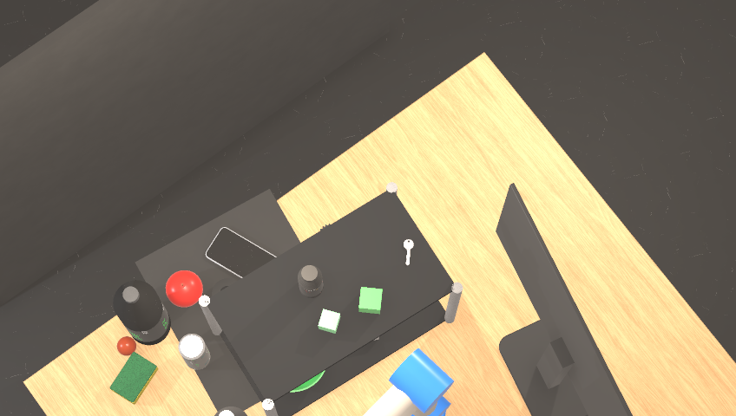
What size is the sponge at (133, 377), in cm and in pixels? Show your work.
Real span ~ 9.1 cm
Edges: (121, 396), (146, 359)
Span in the image = sqrt((146 - 121)**2 + (396 - 359)**2) = 45 px
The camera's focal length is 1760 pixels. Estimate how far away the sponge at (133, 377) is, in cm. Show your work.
Depth = focal length * real span / span in the image = 1760 * 9.1 / 45 = 355.9 cm
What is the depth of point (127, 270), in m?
4.332
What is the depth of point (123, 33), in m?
3.365
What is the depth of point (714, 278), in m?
4.332
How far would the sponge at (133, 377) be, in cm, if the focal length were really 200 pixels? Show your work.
Depth = focal length * real span / span in the image = 200 * 9.1 / 45 = 40.4 cm
